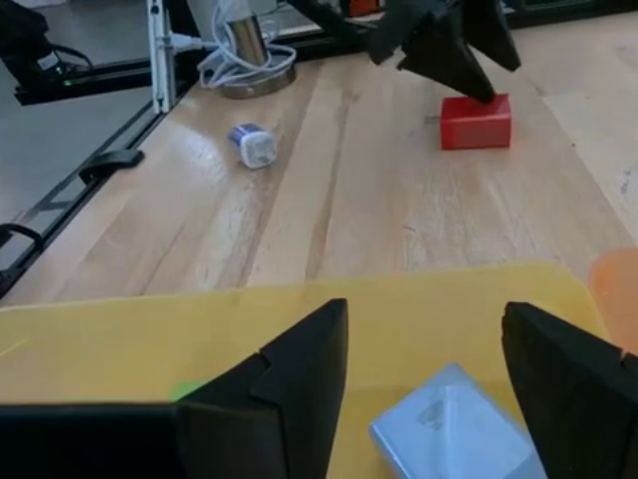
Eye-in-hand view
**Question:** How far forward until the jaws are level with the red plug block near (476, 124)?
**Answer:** ~250 millimeters

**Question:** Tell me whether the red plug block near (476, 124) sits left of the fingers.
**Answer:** nope

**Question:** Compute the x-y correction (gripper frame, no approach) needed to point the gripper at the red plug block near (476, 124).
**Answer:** right 61 millimeters, up 24 millimeters

